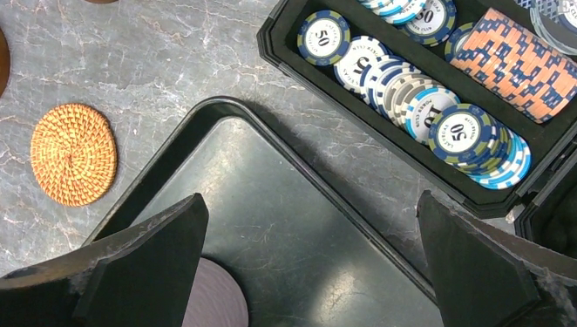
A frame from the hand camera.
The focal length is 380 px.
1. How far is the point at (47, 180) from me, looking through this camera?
38.8 cm.
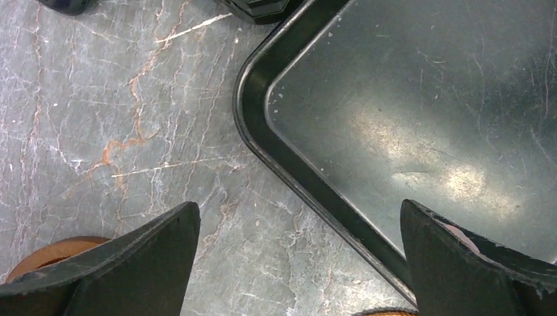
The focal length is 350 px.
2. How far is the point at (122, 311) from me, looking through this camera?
8.8 cm.
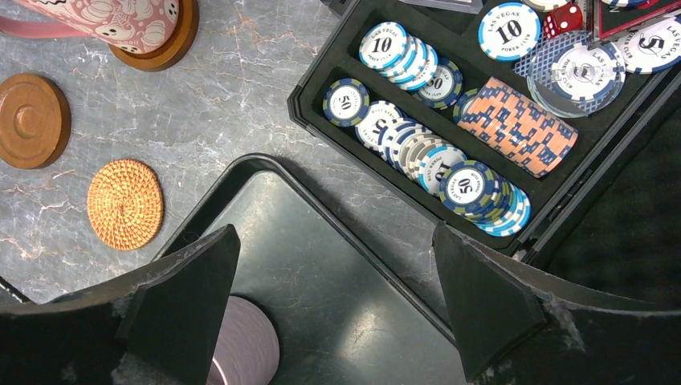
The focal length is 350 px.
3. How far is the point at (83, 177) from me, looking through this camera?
39.3 cm.
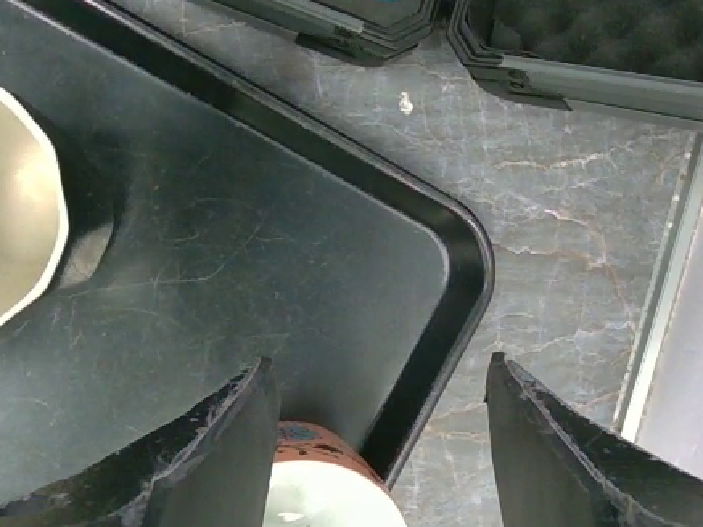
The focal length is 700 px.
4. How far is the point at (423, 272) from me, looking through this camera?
33.8 cm.
